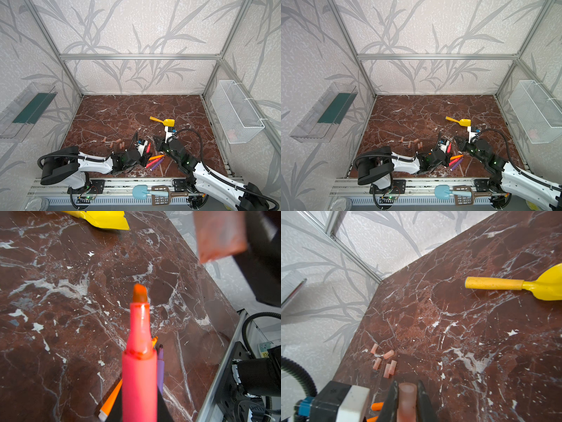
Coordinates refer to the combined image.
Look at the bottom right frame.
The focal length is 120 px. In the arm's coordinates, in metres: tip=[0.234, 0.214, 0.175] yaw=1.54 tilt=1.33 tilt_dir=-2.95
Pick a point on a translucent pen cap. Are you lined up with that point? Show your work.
Translucent pen cap: at (407, 395)
Going straight down, the gripper lands at: (404, 385)
Gap right in the picture ≈ 0.004 m
Gap up in the picture ≈ -0.007 m
Picture right, in the arm's axes = (cos(yaw), sin(yaw)) = (cos(1.54), sin(1.54)) = (0.031, 1.000)
Picture up, in the arm's axes = (-sin(yaw), cos(yaw)) = (-1.000, 0.031)
Move = gap right * picture right + gap up * picture up = 0.004 * (0.031, 1.000) + (-0.007) * (-1.000, 0.031) = (0.007, 0.004) m
Target = tip + move = (0.234, 0.214) + (0.007, 0.004) = (0.241, 0.218) m
Distance to move = sqrt(0.007^2 + 0.004^2) = 0.008 m
Lined up (within 0.02 m)? 0.008 < 0.02, so yes
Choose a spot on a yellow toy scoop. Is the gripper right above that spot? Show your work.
Yellow toy scoop: at (533, 284)
Going straight down, the gripper lands at: (404, 385)
Gap right in the picture ≈ 0.163 m
Gap up in the picture ≈ 0.151 m
Picture right, in the arm's axes = (cos(yaw), sin(yaw)) = (cos(1.54), sin(1.54)) = (0.031, 1.000)
Picture up, in the arm's axes = (-sin(yaw), cos(yaw)) = (-1.000, 0.031)
Move = gap right * picture right + gap up * picture up = 0.163 * (0.031, 1.000) + 0.151 * (-1.000, 0.031) = (-0.146, 0.168) m
Target = tip + move = (0.234, 0.214) + (-0.146, 0.168) = (0.088, 0.382) m
Distance to move = sqrt((-0.146)^2 + 0.168^2) = 0.223 m
Lined up (within 0.02 m)? 0.223 >= 0.02, so no
